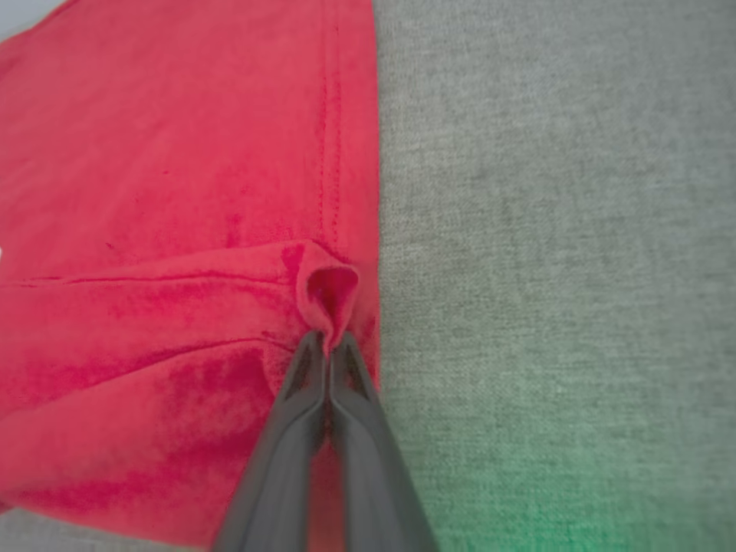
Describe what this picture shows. A dark gripper is pinching a fold of red fabric that lies on a grey woven surface.
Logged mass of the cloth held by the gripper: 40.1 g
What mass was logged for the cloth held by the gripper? 40.1 g
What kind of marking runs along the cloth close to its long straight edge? Lines of stitching run parallel to the edge.
Say the depth of the red hem at pixel (328, 294). Roughly is fine. 10 cm
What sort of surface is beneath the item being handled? It is a grey surface with a woven, fabric-like texture.
depth of the spot at pixel (667, 382)
Roughly is fine. 9 cm
